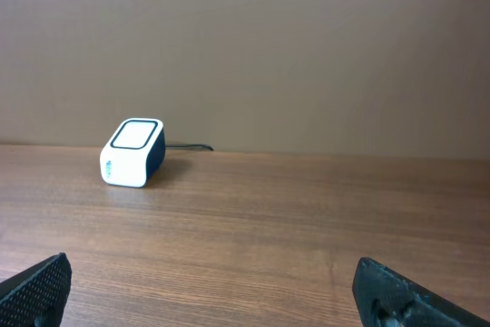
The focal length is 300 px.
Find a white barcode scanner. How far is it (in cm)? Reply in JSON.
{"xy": [133, 151], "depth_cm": 50.1}
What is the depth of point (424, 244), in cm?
35.7
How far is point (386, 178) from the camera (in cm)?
50.3
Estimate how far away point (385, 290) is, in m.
0.078
